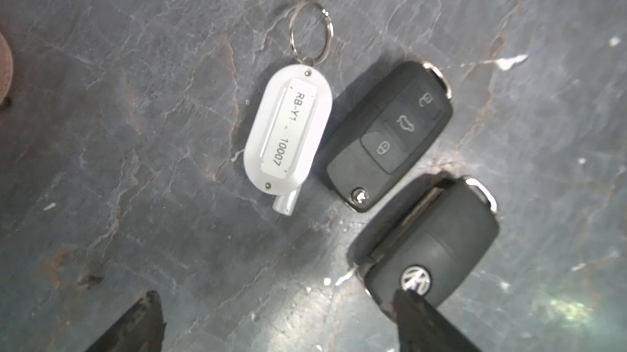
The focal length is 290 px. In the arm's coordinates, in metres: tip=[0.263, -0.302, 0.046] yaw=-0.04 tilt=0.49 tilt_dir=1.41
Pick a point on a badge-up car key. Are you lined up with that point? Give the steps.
Badge-up car key: pixel (435, 245)
Spot straight below the gripper: (272, 257)
Error right in the image ≈ 0.068 m
Error up in the image ≈ 0.010 m
Image right, in the arm's axes = (cos(yaw), sin(yaw)) = (cos(-0.04), sin(-0.04)) = (0.999, -0.040)
Image up, in the arm's axes = (-sin(yaw), cos(yaw)) = (0.040, 0.999)
Move = error right * image right + error up * image up = 0.068 * (0.999, -0.040) + 0.010 * (0.040, 0.999) = (0.068, 0.007) m
Target = tip + move = (0.263, -0.302) + (0.068, 0.007) = (0.331, -0.295) m
Distance to move = sqrt(0.068^2 + 0.007^2) = 0.068 m
Lined up (within 0.02 m)? 0.068 >= 0.02, so no
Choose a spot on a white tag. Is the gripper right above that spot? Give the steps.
White tag: pixel (286, 130)
Spot straight below the gripper: (272, 257)
Error right in the image ≈ 0.005 m
Error up in the image ≈ 0.055 m
Image right, in the arm's axes = (cos(yaw), sin(yaw)) = (cos(-0.04), sin(-0.04)) = (0.999, -0.040)
Image up, in the arm's axes = (-sin(yaw), cos(yaw)) = (0.040, 0.999)
Move = error right * image right + error up * image up = 0.005 * (0.999, -0.040) + 0.055 * (0.040, 0.999) = (0.007, 0.055) m
Target = tip + move = (0.263, -0.302) + (0.007, 0.055) = (0.270, -0.247) m
Distance to move = sqrt(0.007^2 + 0.055^2) = 0.055 m
Lined up (within 0.02 m)? 0.055 >= 0.02, so no
